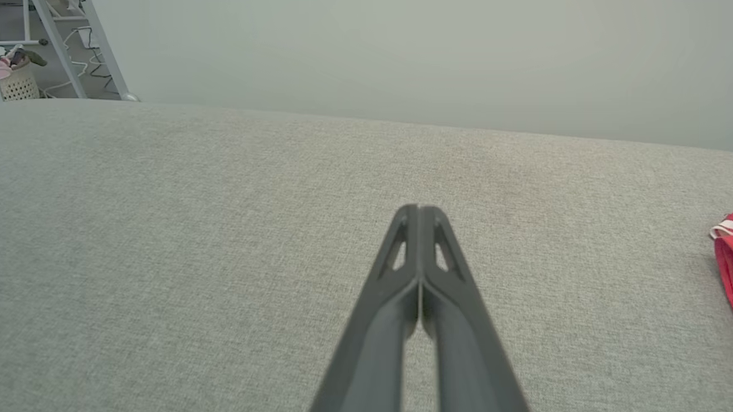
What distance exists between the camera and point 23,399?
0.754 ft

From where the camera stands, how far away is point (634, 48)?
0.504 m

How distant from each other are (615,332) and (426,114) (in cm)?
49.4

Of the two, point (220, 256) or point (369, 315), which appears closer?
point (369, 315)

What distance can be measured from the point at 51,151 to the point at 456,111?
0.517 m

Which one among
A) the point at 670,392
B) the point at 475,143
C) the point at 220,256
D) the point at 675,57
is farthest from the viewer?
the point at 675,57

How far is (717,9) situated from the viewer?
445mm

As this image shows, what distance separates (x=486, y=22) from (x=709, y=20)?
11.00 inches

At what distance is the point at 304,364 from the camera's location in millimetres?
229

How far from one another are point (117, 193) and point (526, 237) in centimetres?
33.2

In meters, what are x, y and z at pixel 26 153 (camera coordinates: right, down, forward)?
(-0.338, -0.053, 0.426)

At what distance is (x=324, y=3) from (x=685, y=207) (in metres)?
0.532

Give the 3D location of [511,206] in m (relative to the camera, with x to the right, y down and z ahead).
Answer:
(0.115, 0.001, 0.318)

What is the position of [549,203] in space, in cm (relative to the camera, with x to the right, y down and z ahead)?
(14.7, -0.2, 32.0)

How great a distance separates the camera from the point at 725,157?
1.265ft

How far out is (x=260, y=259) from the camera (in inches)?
11.34

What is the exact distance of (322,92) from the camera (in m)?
0.703

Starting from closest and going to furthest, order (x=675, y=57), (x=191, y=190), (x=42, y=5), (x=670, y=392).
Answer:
(x=670, y=392) < (x=191, y=190) < (x=675, y=57) < (x=42, y=5)

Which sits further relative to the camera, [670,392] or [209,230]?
[209,230]

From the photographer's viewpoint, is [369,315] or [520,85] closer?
[369,315]

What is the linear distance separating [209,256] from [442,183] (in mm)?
189

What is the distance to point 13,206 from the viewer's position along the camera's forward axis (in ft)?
1.165

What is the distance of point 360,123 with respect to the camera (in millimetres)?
462
